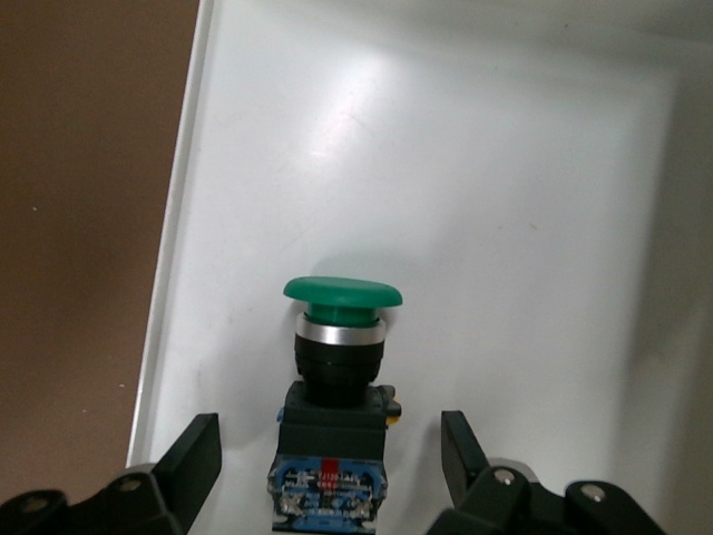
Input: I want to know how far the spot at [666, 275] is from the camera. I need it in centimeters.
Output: Around 16 centimeters.
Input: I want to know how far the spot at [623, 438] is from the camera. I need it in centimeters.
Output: Around 16 centimeters.
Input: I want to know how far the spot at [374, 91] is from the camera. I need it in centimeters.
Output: Around 16 centimeters.
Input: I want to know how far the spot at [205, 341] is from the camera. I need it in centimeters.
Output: Around 16 centimeters.
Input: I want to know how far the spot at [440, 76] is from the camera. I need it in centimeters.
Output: Around 16 centimeters.
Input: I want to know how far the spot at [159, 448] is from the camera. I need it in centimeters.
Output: Around 16 centimeters.
